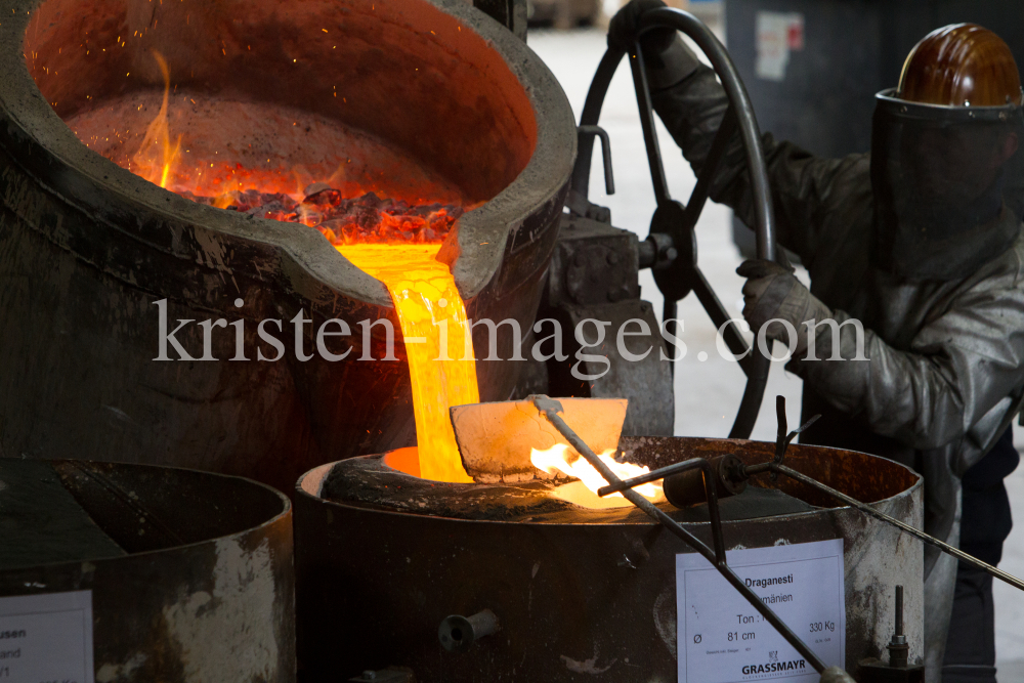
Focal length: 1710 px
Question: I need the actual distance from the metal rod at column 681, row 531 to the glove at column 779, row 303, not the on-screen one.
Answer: 136 cm

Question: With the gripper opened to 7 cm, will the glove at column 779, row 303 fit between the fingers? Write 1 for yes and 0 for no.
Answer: 0

